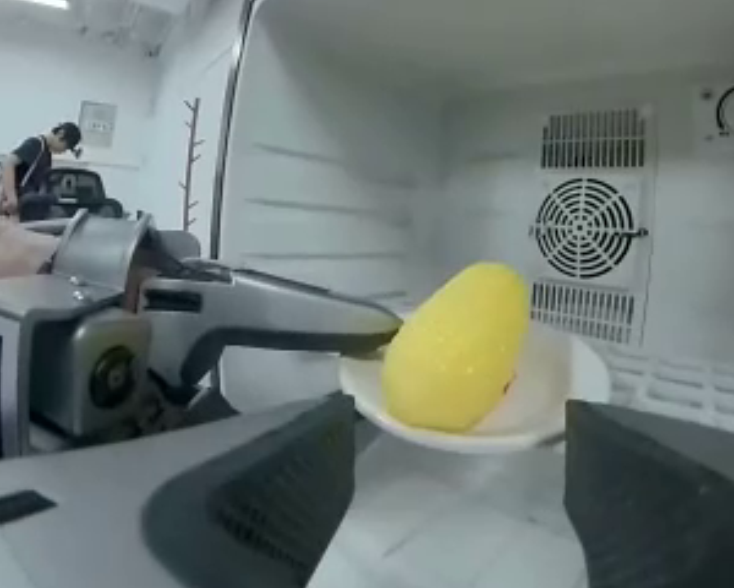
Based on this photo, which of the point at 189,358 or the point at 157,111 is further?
the point at 157,111

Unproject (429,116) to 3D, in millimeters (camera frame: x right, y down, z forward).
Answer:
(60, -183, 350)

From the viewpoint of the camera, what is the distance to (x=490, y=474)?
0.337 meters

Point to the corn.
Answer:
[453,346]

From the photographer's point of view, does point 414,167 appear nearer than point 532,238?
No

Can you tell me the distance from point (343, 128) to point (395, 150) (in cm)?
6.2

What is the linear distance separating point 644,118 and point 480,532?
1.159 ft

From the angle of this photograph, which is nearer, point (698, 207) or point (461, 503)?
point (698, 207)

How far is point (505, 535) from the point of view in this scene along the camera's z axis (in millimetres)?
271

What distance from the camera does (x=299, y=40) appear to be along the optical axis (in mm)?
248

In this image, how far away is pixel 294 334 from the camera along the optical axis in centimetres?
14.8

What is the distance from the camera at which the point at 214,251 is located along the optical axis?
0.272m

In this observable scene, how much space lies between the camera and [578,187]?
0.250 metres

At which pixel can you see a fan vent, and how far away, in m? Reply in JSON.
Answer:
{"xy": [588, 231], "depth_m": 0.248}

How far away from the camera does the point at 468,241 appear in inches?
13.49

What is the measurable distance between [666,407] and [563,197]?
0.184 meters

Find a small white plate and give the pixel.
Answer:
(541, 403)

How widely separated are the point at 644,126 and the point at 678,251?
0.098 metres

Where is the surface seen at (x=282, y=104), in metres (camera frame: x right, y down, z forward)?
(-0.068, -0.138, 0.257)

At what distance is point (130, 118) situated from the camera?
3535 mm
